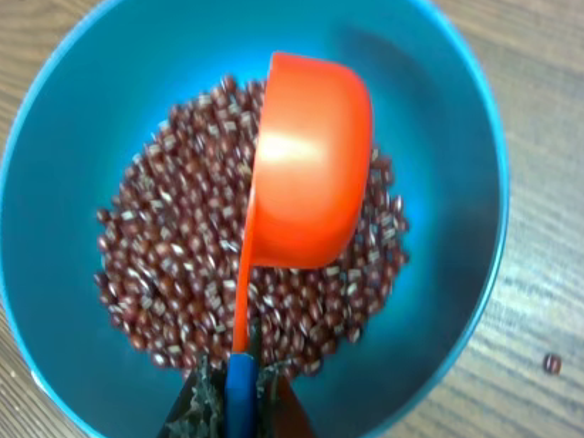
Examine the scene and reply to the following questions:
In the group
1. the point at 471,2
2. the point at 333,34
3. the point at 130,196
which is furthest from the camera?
the point at 471,2

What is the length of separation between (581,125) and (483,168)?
0.122 meters

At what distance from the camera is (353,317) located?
180 millimetres

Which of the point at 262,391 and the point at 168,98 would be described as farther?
the point at 168,98

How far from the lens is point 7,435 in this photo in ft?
0.831

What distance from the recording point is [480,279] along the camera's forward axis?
0.398ft

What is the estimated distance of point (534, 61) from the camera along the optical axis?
228 mm

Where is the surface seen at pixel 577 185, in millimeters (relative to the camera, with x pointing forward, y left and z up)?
(215, -126, 15)

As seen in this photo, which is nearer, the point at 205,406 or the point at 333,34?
the point at 205,406

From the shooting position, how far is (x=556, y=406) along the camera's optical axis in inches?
7.93

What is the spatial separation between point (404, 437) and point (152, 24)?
0.205 metres

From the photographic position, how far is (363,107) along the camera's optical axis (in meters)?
0.125

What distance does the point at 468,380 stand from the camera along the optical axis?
0.689 ft

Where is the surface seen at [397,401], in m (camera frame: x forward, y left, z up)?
(0.123, -0.027, -0.048)

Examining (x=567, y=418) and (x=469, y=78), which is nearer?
(x=469, y=78)

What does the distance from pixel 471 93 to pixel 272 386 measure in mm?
96

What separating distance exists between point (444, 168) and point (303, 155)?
6.5 centimetres

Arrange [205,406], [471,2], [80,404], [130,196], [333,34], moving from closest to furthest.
[205,406] < [80,404] < [333,34] < [130,196] < [471,2]

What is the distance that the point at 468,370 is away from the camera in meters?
0.211

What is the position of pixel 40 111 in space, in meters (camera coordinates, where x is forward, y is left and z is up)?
(0.167, 0.095, 0.041)

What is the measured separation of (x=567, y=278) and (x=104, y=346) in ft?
0.642

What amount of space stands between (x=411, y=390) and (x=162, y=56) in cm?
15.4

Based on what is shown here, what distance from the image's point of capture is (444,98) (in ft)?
0.478
